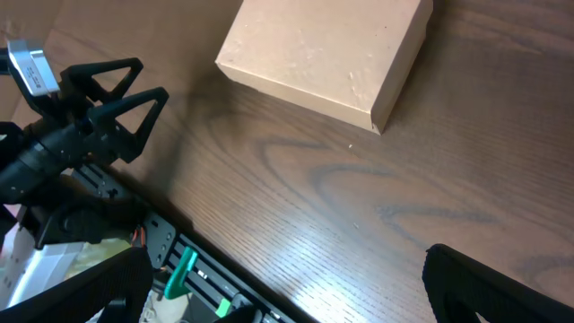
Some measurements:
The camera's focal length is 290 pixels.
Operator: Let me know the depth of the point at [374, 178]. A rough figure will do. Write numbers in words.
Robot: Thirty-five centimetres
Operator: does the point at [521, 231] exceed 70 centimetres in distance from the camera
Answer yes or no.
Robot: No
Operator: Depth to the point at [377, 221], please. A rough figure will do. Write numbers in words.
Robot: Thirty-four centimetres
Operator: what depth is the point at [246, 157] at
A rough figure will do. Write numbers in words.
Robot: Forty-three centimetres
Operator: I want to know how far the point at [267, 33] is from the camera. A rough figure will do. Write numbers in words.
Robot: Thirty-two centimetres
